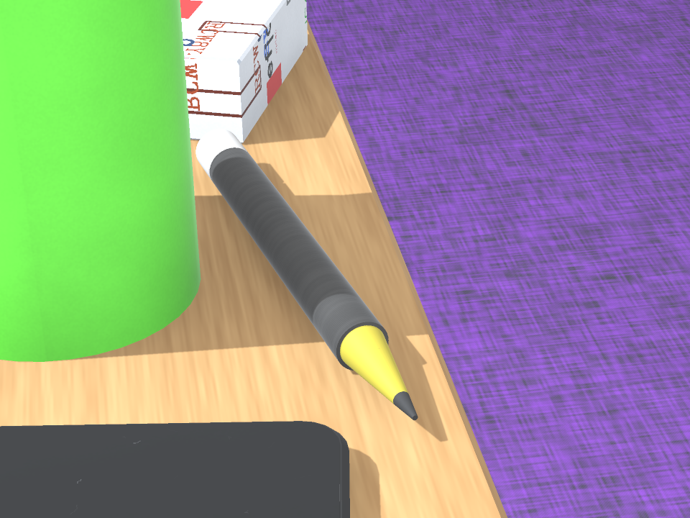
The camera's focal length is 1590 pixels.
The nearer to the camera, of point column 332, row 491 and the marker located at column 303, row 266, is point column 332, row 491.
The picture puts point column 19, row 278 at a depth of 14 inches.
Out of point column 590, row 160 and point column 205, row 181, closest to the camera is point column 205, row 181.
